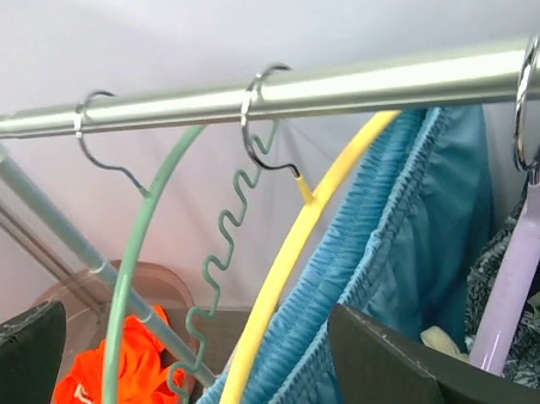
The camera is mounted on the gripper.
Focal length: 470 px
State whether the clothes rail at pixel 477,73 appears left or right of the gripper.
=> right
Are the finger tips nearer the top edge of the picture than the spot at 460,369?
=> yes
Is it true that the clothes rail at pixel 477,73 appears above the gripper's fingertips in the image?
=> yes
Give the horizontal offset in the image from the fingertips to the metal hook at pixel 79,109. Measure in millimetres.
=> 74 to the left
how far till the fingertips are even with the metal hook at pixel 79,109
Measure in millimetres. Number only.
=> 171
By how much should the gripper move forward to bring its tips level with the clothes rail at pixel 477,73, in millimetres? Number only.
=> 64
